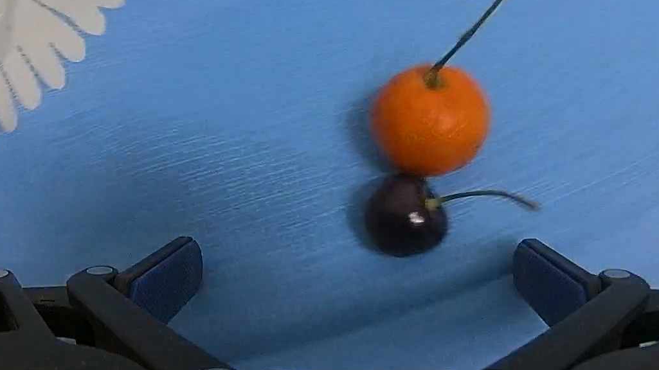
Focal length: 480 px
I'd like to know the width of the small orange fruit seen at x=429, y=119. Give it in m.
0.037 metres
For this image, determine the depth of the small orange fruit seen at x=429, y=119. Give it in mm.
145 millimetres
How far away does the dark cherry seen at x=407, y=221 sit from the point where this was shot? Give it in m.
0.144 metres
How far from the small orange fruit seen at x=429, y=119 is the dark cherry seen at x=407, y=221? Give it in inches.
1.3 inches
